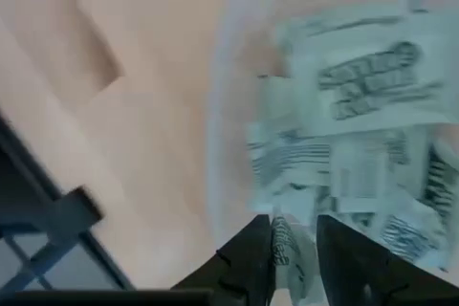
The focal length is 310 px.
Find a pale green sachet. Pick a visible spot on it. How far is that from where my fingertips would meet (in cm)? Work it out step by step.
Where the fingertips would meet: at (291, 227), depth: about 10.9 cm
Pale green sachet: at (380, 77), depth: about 10.2 cm
Ahead = object depth - fingertip depth = 10.2 - 10.9 = -0.7 cm
Right of the fingertips: about 2.9 cm
Down from the fingertips: about -5.0 cm
Distance = sqrt(ahead^2 + right^2 + down^2) = sqrt((-0.7)^2 + 2.9^2 + (-5.0)^2) = 5.8 cm
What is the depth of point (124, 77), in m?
0.156
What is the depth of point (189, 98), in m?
0.152
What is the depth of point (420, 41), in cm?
9.6
